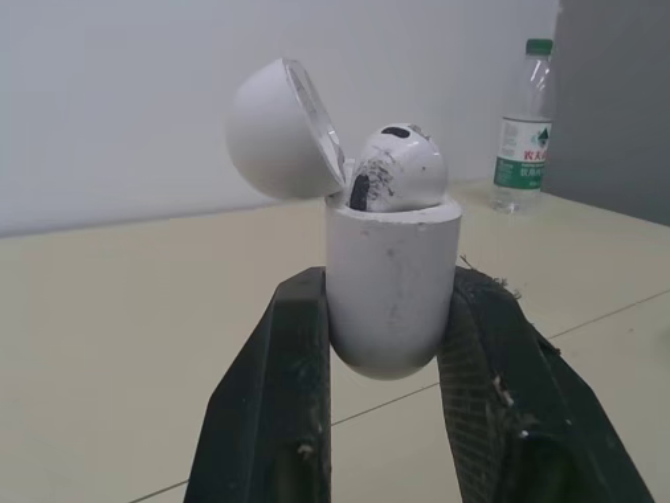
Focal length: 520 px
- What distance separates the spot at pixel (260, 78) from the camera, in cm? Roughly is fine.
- Roughly 7 cm from the viewpoint.
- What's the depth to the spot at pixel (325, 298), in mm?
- The spot at pixel (325, 298) sits about 81 mm away.
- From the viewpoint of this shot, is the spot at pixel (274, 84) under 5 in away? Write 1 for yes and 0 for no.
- 1
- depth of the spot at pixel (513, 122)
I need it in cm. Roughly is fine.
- Estimated at 67 cm.
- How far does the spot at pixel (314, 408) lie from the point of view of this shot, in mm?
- 61 mm from the camera.
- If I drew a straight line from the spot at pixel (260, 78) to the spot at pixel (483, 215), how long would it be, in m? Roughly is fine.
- They're about 0.64 m apart.
